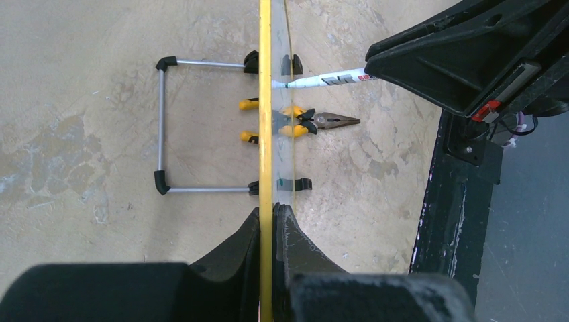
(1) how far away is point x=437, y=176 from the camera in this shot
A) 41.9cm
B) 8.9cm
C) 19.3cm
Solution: A)
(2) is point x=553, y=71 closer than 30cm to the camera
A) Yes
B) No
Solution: A)
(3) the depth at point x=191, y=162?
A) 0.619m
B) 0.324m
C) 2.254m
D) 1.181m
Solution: B)
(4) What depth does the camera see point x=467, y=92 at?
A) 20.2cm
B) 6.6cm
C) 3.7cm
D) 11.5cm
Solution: A)
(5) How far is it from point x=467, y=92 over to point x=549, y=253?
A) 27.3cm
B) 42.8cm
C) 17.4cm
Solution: B)
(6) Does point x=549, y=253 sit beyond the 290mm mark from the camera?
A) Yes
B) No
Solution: A)
